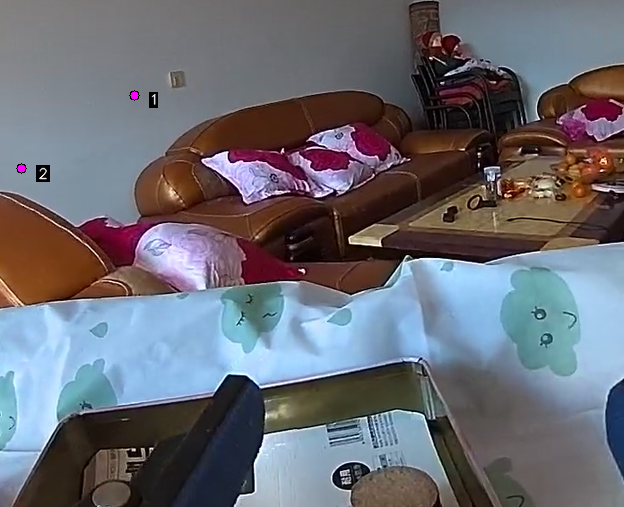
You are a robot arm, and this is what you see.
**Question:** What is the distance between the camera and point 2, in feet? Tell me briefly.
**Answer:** Relative to the camera, point 2 sits at a depth of 7.5 ft.

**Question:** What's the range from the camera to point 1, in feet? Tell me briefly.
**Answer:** Point 1 has a depth from the camera of 8.8 ft.

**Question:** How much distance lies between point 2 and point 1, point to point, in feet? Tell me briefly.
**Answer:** The distance from point 2 to point 1 is 2.4 ft.

